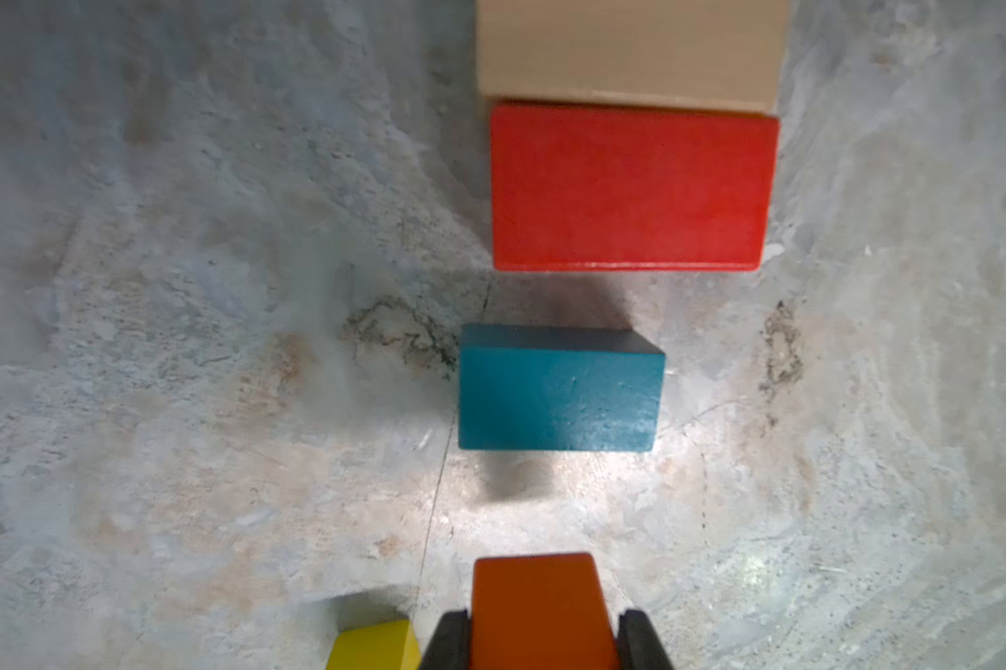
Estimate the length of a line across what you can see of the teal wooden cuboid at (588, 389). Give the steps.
Actual size ≈ 4.9 cm
Endpoints: (459, 386), (661, 392)
Apparent size = √((661 − 459)² + (392 − 386)²) = 202 px
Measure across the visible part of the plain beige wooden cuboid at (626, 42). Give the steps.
Actual size ≈ 5.9 cm
Endpoints: (476, 42), (786, 42)
Apparent size = 786 − 476 = 310 px
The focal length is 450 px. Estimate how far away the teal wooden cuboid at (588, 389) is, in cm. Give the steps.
Distance from the camera = focal length × actual size ÷ apparent size = 450 × 4.9 ÷ 202 = 10.9 cm
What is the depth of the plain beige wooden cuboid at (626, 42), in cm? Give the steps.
Distance from the camera = focal length × actual size ÷ apparent size = 450 × 5.9 ÷ 310 = 8.6 cm
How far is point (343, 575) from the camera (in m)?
0.145
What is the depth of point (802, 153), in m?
0.120
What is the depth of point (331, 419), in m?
0.129
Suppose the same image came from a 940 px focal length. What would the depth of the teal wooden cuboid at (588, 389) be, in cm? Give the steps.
Distance from the camera = focal length × actual size ÷ apparent size = 940 × 4.9 ÷ 202 = 22.8 cm
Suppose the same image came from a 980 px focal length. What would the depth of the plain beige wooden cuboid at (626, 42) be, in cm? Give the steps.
Distance from the camera = focal length × actual size ÷ apparent size = 980 × 5.9 ÷ 310 = 18.7 cm
